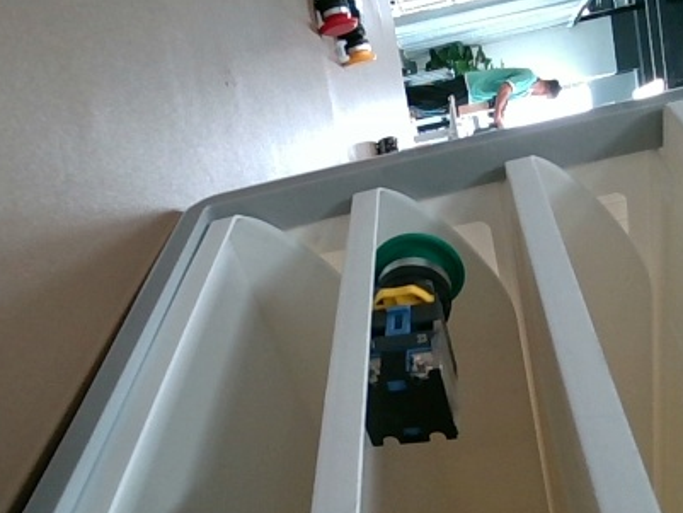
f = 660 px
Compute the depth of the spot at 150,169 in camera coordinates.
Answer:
28.8 centimetres
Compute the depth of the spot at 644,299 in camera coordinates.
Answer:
30.7 centimetres
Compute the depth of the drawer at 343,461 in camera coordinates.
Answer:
16.2 centimetres
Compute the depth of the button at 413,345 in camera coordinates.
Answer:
20.9 centimetres
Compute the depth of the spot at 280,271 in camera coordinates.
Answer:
30.5 centimetres
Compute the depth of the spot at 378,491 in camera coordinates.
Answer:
18.8 centimetres
